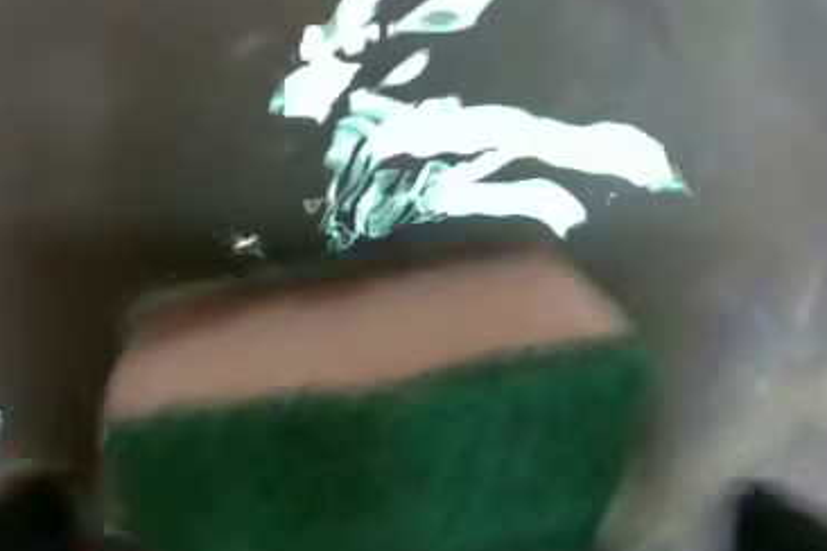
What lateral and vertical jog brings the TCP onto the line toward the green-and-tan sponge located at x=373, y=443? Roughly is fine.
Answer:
1 mm left and 24 mm up
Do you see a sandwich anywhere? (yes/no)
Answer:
no
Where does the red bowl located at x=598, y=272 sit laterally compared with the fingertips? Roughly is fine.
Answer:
I don't see a red bowl.
